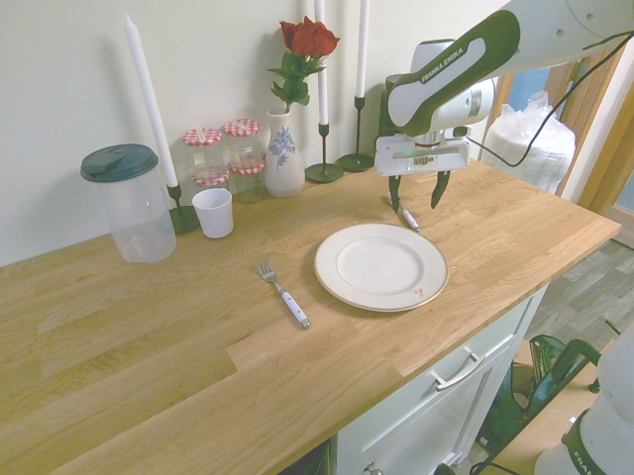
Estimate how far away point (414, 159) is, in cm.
80.3
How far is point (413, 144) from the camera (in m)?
0.783
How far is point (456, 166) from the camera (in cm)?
82.4
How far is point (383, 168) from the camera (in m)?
0.805
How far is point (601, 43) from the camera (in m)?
0.426
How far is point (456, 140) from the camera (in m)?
0.779
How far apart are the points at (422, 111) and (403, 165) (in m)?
0.219
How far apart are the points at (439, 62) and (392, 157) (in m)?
0.267
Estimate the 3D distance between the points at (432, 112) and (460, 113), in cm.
6.7
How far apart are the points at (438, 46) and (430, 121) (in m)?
0.154
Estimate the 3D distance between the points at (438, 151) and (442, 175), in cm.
6.1
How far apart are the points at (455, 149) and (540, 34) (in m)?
0.369
